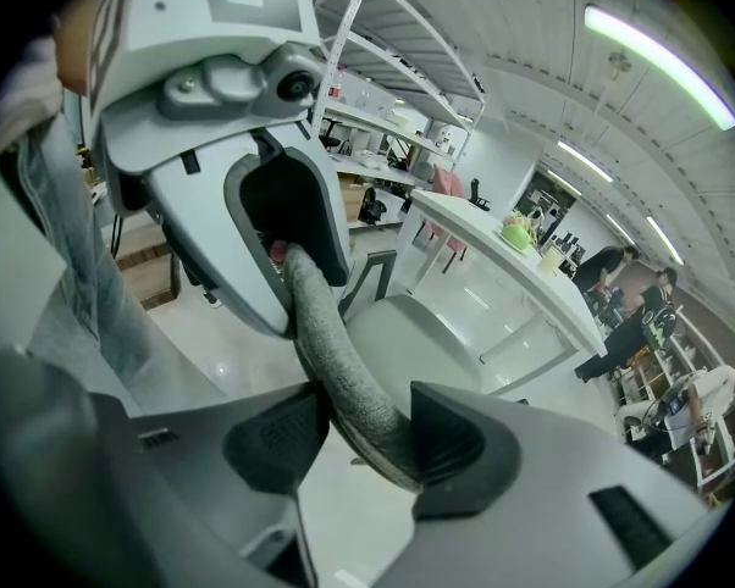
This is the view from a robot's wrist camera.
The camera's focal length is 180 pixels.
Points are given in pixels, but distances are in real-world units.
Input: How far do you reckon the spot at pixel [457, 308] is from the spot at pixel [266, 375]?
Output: ~1463 millimeters
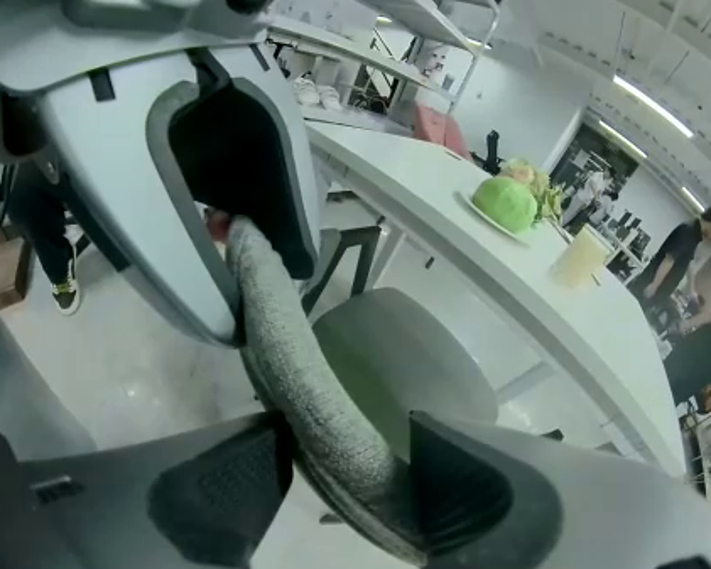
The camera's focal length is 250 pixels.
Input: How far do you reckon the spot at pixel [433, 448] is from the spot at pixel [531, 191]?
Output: ~517 millimeters
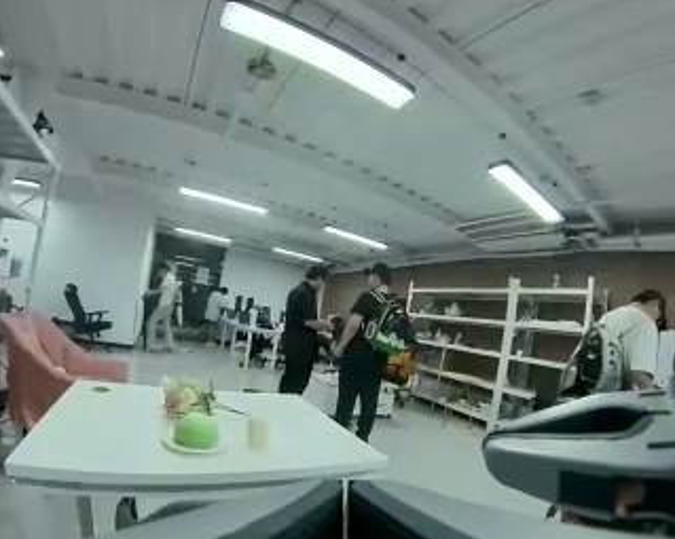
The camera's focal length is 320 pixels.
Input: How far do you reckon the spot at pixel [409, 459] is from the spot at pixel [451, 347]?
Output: ~2165 millimeters
